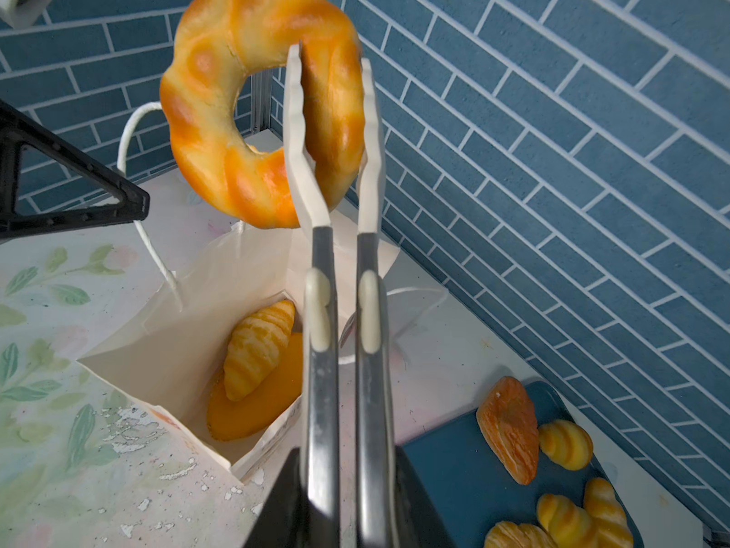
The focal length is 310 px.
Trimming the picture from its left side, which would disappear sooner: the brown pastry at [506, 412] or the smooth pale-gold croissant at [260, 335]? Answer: the smooth pale-gold croissant
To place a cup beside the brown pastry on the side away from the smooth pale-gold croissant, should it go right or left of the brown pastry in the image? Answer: right
